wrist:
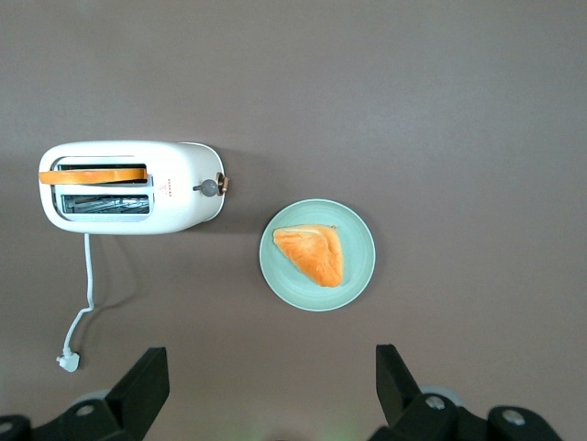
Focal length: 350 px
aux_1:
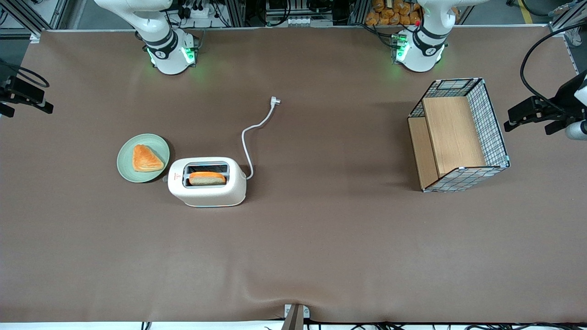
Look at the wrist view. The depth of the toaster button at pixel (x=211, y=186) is 0.49 meters.
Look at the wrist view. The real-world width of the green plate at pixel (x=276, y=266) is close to 0.20 meters.
